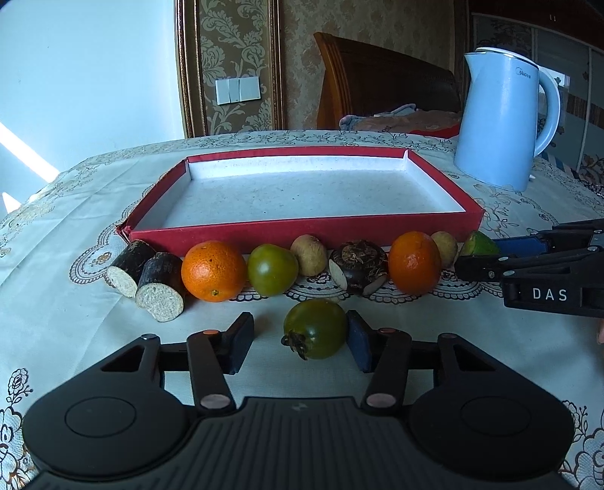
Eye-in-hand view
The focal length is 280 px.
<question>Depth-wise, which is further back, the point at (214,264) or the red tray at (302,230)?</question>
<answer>red tray at (302,230)</answer>
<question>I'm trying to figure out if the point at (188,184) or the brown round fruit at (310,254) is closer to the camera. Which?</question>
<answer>brown round fruit at (310,254)</answer>
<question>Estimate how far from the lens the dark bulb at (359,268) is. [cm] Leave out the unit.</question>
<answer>18.0</answer>
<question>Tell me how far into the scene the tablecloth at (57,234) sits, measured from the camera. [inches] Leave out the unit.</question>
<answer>10.5</answer>
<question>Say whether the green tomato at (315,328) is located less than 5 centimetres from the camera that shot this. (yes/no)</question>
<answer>No</answer>
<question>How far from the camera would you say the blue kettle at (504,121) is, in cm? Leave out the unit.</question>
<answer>31.5</answer>
